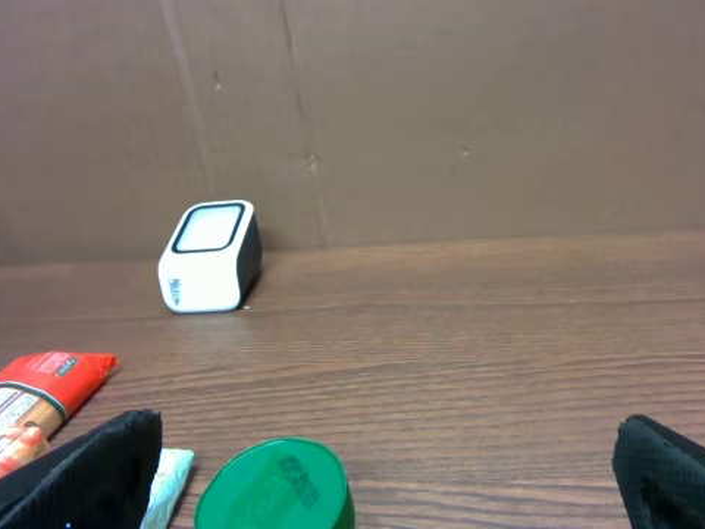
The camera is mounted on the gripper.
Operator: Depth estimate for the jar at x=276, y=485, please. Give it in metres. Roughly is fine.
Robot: 0.21 metres
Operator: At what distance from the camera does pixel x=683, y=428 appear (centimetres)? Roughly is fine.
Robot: 30 centimetres
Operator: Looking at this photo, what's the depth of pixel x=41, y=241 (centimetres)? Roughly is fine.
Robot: 75 centimetres
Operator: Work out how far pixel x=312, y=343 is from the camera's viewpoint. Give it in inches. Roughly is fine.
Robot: 18 inches
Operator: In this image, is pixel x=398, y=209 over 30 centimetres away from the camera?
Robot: Yes
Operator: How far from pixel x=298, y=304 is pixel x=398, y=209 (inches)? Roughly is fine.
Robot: 7 inches
